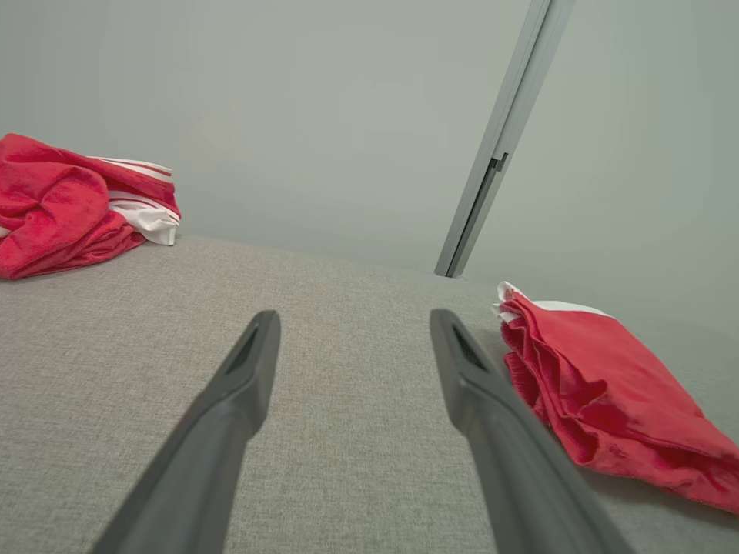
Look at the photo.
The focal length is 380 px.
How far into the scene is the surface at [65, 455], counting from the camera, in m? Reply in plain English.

In this image, the depth of the surface at [65, 455] is roughly 0.176 m.

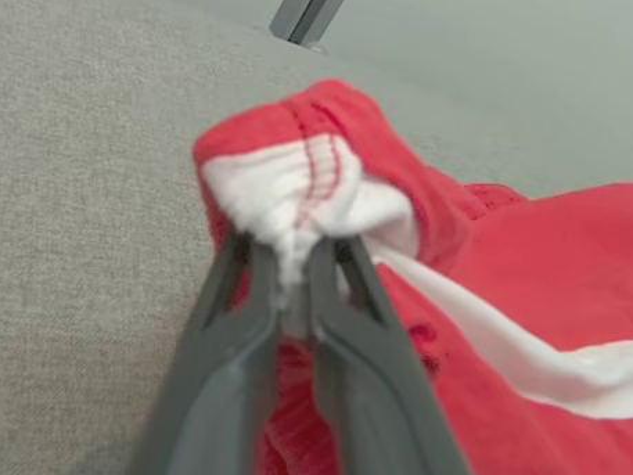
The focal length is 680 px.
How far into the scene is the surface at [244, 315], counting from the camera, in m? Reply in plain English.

In this image, the depth of the surface at [244, 315] is roughly 0.081 m.

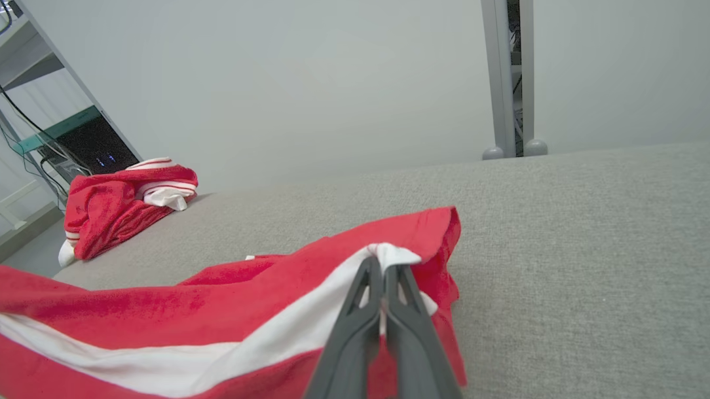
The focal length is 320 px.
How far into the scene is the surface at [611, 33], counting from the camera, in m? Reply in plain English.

In this image, the depth of the surface at [611, 33] is roughly 0.409 m.

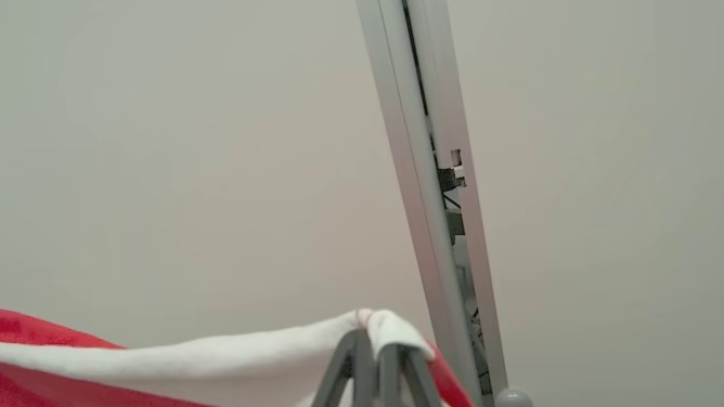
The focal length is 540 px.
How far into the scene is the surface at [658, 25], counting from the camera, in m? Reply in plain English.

In this image, the depth of the surface at [658, 25] is roughly 0.391 m.

